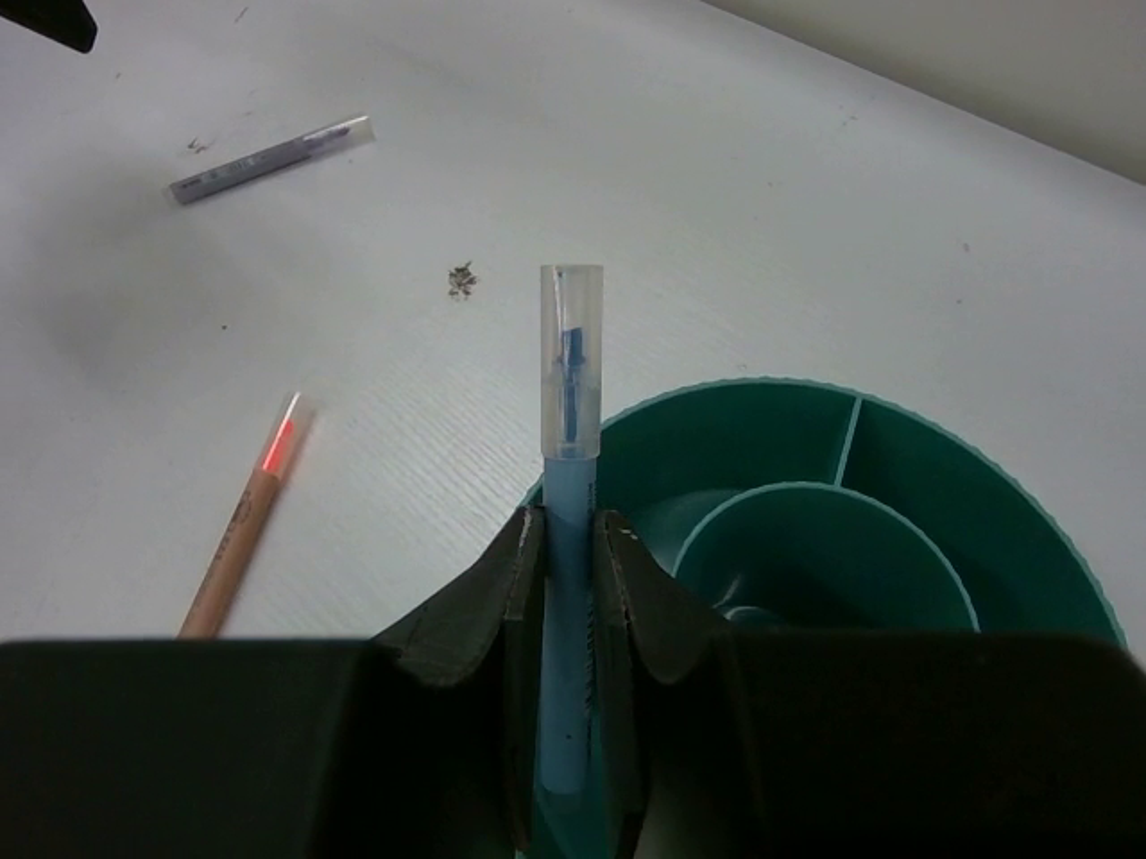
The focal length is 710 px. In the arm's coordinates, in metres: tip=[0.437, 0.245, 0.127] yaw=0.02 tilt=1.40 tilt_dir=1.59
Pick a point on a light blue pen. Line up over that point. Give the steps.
Light blue pen: pixel (570, 448)
Spot straight below the gripper: (567, 525)
Offset right in the picture ≈ 0.001 m
Offset up in the picture ≈ 0.009 m
Picture right, in the arm's axes = (cos(yaw), sin(yaw)) = (cos(0.02), sin(0.02)) = (1.000, 0.020)
Picture up, in the arm's axes = (-sin(yaw), cos(yaw)) = (-0.020, 1.000)
Move = offset right × picture right + offset up × picture up = 0.001 × (1.000, 0.020) + 0.009 × (-0.020, 1.000) = (0.001, 0.009) m
Goal = tip + move = (0.437, 0.245) + (0.001, 0.009) = (0.438, 0.254) m
Distance to move = √(0.001² + 0.009²) = 0.009 m
Lined up before moving (within 0.02 m)? 0.009 < 0.02, so yes
